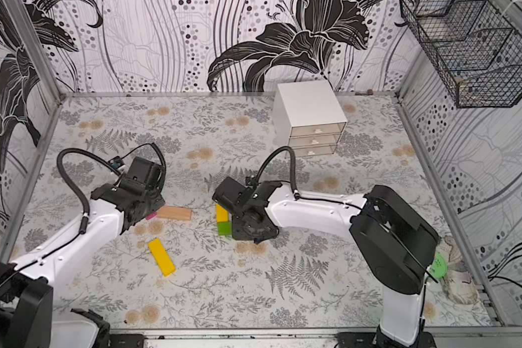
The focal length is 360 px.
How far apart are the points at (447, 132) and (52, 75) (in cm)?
123.0
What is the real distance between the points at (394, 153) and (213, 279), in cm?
64.8
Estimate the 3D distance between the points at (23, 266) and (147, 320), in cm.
44.1
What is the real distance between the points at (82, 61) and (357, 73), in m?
0.91
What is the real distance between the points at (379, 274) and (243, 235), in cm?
35.2
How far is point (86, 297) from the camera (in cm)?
83.0
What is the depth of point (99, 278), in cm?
85.9
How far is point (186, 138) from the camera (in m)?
1.13
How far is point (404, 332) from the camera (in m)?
0.61
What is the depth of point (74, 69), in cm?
119.2
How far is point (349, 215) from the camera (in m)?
0.52
